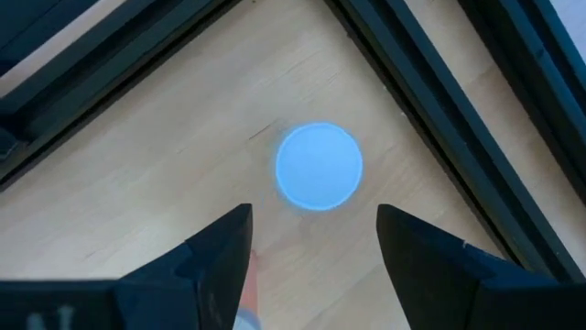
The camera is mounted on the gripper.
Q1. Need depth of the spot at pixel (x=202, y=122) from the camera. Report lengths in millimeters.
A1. It's about 140 millimeters away.

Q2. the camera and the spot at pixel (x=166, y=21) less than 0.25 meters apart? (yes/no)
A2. yes

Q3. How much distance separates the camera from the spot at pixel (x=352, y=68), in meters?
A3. That's 0.143 meters.

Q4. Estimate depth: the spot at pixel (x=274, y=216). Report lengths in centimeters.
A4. Roughly 15.0 centimeters.

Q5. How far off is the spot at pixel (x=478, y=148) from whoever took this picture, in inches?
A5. Around 5.3 inches.

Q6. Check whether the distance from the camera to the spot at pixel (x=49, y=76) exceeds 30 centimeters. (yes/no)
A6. no

